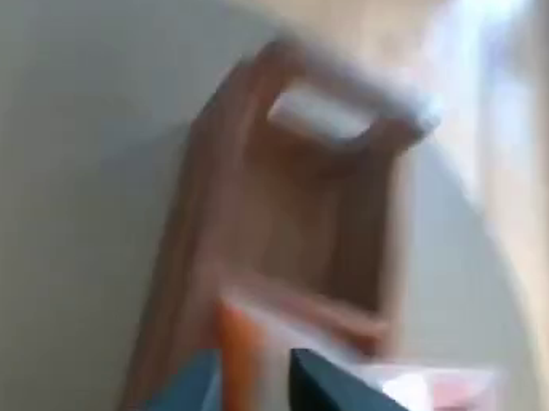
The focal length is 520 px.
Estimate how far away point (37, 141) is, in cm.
19.2
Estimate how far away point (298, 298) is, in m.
0.17
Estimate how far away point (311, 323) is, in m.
0.17
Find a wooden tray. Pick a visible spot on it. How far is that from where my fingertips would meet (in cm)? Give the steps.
Where the fingertips would meet: pixel (263, 367), depth ≈ 10.9 cm
Wooden tray: pixel (301, 135), depth ≈ 21.3 cm
Ahead = object depth - fingertip depth = 21.3 - 10.9 = 10.4 cm
Right of the fingertips ≈ 2.6 cm
Down from the fingertips ≈ -7.8 cm
Total distance = √(ahead² + right² + down²) = √(10.4² + 2.6² + (-7.8)²) = 13.3 cm
